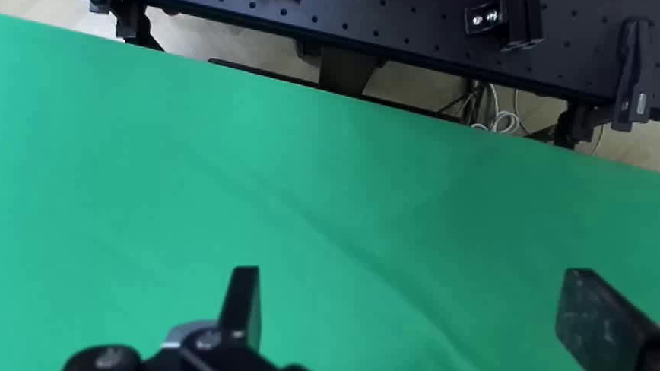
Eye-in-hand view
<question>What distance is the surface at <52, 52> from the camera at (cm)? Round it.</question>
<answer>53</answer>
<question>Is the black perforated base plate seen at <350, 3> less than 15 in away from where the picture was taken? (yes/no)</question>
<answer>No</answer>
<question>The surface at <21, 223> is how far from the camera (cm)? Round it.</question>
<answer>52</answer>
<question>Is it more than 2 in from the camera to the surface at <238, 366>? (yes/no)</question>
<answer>Yes</answer>
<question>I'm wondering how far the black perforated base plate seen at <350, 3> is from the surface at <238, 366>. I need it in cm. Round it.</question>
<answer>49</answer>
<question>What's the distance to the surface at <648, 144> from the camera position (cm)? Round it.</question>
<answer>133</answer>
